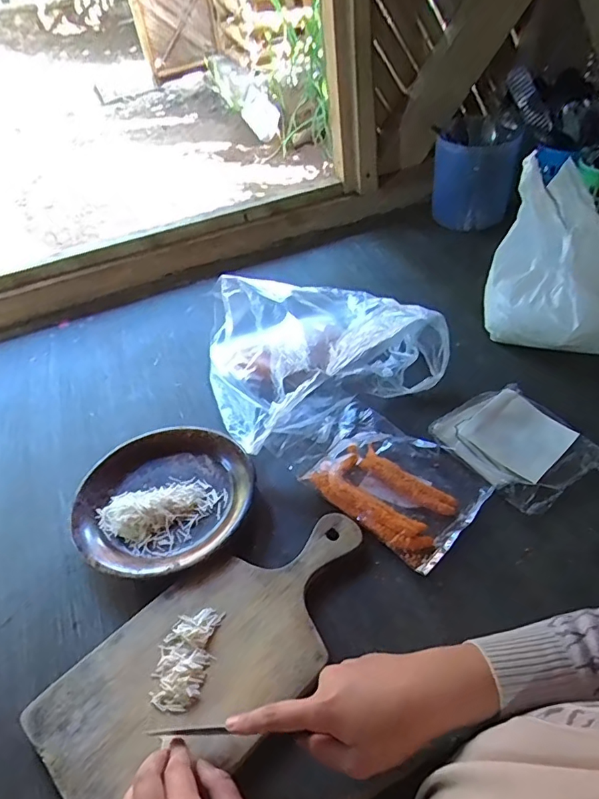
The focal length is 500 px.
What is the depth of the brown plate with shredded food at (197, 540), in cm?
53.6
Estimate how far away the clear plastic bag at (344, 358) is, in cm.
64.5
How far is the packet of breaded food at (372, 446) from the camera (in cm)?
55.5
